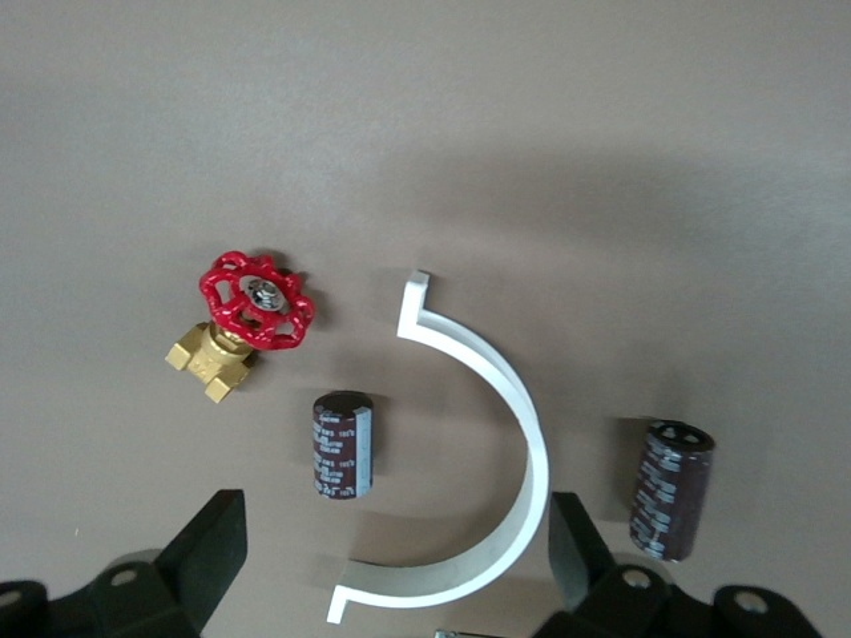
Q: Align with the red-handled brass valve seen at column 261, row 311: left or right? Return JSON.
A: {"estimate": "left"}
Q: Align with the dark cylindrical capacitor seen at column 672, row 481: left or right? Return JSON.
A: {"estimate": "right"}
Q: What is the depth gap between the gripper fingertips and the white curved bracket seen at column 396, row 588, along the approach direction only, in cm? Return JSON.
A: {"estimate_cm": 10.9}
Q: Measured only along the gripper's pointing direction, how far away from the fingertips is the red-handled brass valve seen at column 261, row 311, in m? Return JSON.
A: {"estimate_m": 0.059}
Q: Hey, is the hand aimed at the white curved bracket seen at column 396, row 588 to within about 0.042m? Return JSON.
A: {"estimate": false}
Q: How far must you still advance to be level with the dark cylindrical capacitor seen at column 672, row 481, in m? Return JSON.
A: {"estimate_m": 0.072}
